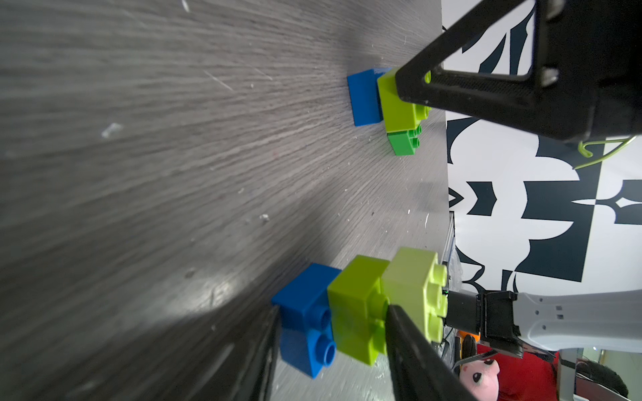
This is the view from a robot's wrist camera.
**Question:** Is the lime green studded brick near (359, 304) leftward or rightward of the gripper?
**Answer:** right

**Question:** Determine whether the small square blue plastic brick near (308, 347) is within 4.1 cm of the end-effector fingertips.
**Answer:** Yes.

